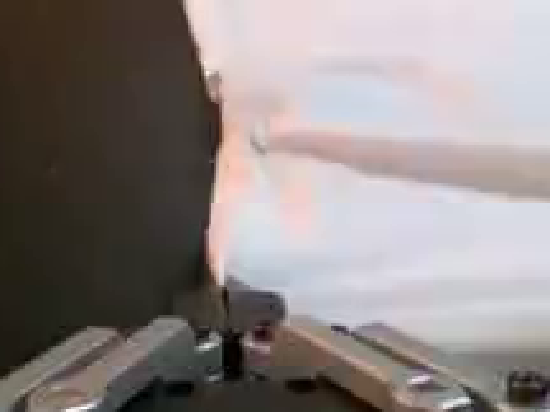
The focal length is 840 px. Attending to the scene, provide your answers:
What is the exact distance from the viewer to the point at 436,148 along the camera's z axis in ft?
1.03

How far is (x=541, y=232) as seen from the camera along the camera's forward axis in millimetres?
269

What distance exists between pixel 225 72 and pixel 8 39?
123 mm

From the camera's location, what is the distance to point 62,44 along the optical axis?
0.41 meters

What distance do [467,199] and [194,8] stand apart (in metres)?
0.20

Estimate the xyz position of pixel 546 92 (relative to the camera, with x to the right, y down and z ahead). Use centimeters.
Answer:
(11.2, -4.8, 36.0)

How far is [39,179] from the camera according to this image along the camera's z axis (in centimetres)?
31.7

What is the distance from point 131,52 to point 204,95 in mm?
57

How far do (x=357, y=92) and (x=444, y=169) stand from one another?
0.194ft

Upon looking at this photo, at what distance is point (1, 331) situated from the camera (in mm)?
256

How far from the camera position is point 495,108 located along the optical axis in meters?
0.35

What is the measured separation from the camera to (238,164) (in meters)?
0.31

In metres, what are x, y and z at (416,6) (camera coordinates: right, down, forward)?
(0.071, -0.102, 0.427)

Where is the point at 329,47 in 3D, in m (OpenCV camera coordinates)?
(0.025, -0.074, 0.389)

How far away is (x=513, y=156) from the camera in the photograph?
31.2cm

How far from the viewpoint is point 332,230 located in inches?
10.48
